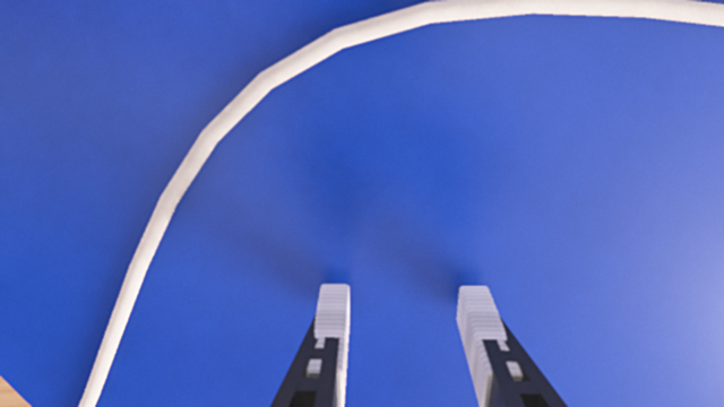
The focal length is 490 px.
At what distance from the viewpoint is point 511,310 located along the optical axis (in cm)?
12.6

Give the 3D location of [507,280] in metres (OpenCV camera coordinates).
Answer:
(0.036, 0.019, 0.123)

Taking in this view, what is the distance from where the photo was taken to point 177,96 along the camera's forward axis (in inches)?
4.14

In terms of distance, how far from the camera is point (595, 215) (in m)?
0.115

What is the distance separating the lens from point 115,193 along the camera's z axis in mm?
115

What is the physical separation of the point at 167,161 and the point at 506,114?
0.249 feet

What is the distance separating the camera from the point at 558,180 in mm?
112

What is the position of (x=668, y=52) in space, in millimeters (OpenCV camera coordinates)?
(63, -31, 100)

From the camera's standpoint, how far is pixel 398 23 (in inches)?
3.73

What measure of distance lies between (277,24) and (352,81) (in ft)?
0.062

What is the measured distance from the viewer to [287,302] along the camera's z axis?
12.6 centimetres

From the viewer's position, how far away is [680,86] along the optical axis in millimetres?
103

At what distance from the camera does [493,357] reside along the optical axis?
9.5 cm

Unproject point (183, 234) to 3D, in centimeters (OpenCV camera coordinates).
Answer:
(-4.3, 0.8, 11.9)
